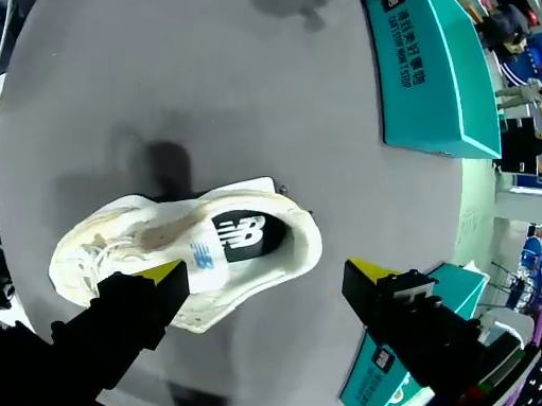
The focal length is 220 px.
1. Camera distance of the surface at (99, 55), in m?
0.168m
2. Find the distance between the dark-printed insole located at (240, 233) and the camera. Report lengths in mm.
214mm
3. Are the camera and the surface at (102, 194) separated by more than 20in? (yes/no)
no
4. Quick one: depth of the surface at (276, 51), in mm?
244mm
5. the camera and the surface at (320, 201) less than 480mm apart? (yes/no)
yes
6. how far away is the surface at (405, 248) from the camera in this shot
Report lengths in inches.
14.8in
